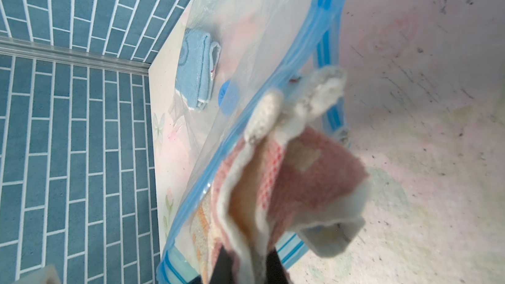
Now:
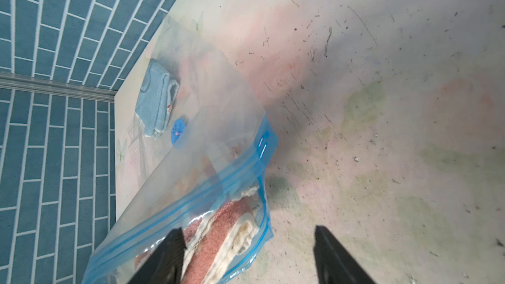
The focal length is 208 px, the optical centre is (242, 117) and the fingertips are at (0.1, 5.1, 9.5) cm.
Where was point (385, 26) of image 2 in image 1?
out of view
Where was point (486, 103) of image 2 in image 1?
out of view
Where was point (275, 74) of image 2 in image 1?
[371, 35]
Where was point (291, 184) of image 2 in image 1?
[393, 177]
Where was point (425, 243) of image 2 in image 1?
out of view
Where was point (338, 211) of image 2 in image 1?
[480, 220]
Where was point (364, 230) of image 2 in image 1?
out of view
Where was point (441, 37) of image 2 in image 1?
out of view
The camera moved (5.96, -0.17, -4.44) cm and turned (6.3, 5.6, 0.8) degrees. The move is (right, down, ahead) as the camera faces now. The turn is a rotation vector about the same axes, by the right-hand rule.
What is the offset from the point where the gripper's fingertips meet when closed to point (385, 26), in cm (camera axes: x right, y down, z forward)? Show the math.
Same point in image 1: out of view, so can't triangulate
Estimated depth ≈ 18.1 cm
Right of the camera ≈ 12.4 cm
Down from the camera ≈ -7.4 cm
Offset = (right, down, depth) − fingertips = (12.4, -7.4, 18.1) − (0.1, 5.1, 9.5) = (12.3, -12.5, 8.6) cm
Would closing now pinch that exact spot? no
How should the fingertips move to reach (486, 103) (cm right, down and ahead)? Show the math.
Same point in image 1: out of view, so can't triangulate
Estimated depth ≈ 13.6 cm
Right of the camera = (x − centre x) × depth ÷ focal length = (486 − 242) × 13.6 ÷ 208 = 16.0 cm
Down from the camera = (y − centre y) × depth ÷ focal length = (103 − 117) × 13.6 ÷ 208 = -0.9 cm
Offset = (right, down, depth) − fingertips = (16.0, -0.9, 13.6) − (0.1, 5.1, 9.5) = (15.9, -6.0, 4.1) cm
Would closing now pinch that exact spot? no
